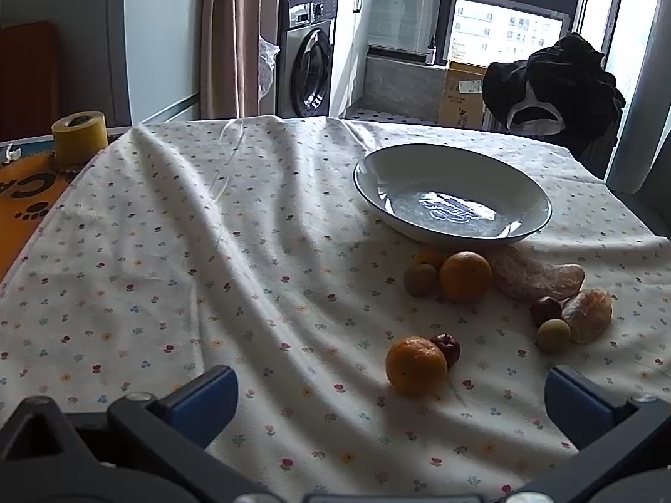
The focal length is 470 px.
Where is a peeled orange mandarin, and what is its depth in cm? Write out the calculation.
Position in the image: (467, 274)
Opposite edges: (439, 277), (492, 277)
Size in pixels = 492 - 439 = 53 px
True size ~ 4.3 cm
Distance from the camera = focal length * true size / size in pixels = 470 * 4.3 / 53 = 38.1 cm
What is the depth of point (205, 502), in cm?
6.0
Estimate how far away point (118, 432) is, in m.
0.076
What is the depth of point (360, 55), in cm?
273.9
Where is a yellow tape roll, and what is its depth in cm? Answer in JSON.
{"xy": [80, 135], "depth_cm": 49.8}
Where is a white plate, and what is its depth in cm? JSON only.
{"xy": [438, 195], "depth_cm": 52.4}
